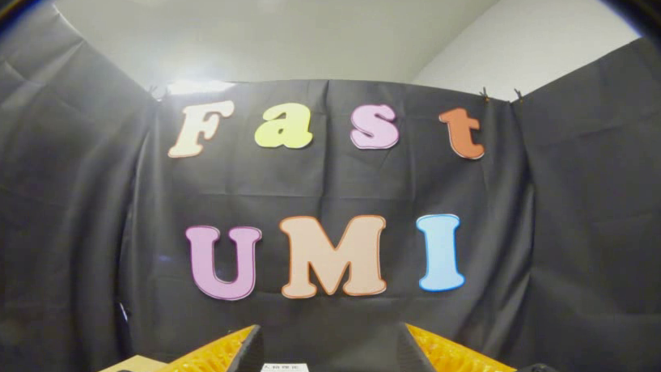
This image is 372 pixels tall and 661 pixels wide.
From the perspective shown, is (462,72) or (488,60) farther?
(462,72)

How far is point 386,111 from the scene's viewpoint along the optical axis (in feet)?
3.80

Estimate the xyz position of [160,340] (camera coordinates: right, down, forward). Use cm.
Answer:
(-72.0, 68.8, 74.5)

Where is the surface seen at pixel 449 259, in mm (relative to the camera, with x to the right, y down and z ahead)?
(428, 291, 846)

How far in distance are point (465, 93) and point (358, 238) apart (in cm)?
102.4

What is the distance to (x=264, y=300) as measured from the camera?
34.13 inches

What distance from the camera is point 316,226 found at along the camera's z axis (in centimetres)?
95.9

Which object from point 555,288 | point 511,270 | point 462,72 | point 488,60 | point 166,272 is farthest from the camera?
point 462,72

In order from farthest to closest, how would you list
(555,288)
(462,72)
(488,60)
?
(462,72) > (488,60) > (555,288)

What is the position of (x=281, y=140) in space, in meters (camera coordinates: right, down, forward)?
(-0.211, -0.231, 1.124)

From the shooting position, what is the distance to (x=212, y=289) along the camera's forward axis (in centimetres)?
87.9

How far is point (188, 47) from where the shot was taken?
142.5 centimetres

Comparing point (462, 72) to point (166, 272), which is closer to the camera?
point (166, 272)

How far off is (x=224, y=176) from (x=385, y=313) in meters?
0.90

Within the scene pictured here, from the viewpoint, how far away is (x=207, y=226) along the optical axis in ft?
3.23

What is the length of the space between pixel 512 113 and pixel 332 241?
1.11 meters

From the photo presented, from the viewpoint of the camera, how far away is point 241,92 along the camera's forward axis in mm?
1273

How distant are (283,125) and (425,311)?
1043mm

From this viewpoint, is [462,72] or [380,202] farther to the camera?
[462,72]

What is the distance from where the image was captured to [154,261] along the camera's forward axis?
901mm

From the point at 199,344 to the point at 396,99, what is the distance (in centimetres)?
150.5

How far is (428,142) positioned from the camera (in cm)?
106.5

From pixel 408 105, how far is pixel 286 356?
1332mm
